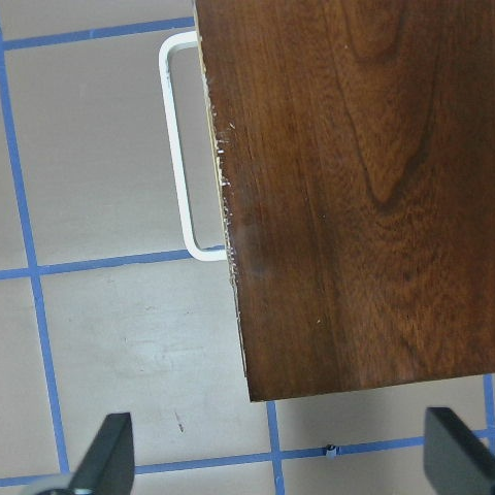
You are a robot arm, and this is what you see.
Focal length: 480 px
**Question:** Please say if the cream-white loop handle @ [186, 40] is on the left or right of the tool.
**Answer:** Looks like left.

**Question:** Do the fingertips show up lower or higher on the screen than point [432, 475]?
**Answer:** The fingertips are higher in the image.

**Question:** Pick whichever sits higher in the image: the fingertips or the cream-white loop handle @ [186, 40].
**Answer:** The cream-white loop handle @ [186, 40] is higher in the image.

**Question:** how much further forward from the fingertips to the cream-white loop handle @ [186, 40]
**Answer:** 8.1 in forward.

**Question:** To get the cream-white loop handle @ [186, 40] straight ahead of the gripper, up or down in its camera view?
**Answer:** The gripper should go up.

